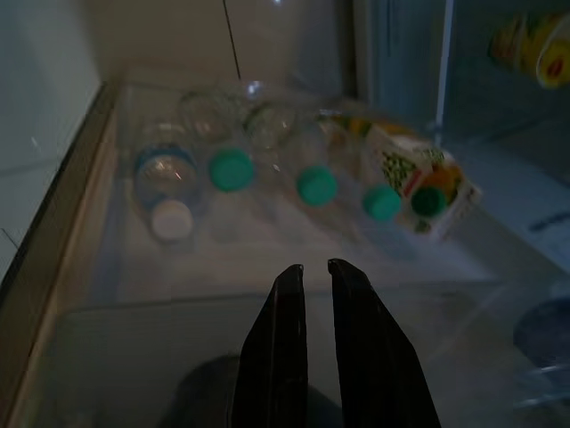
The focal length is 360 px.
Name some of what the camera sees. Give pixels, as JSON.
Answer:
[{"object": "juice carton", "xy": [419, 183]}]

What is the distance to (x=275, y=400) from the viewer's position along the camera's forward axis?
0.211 ft

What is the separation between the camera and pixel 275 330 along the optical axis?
77mm
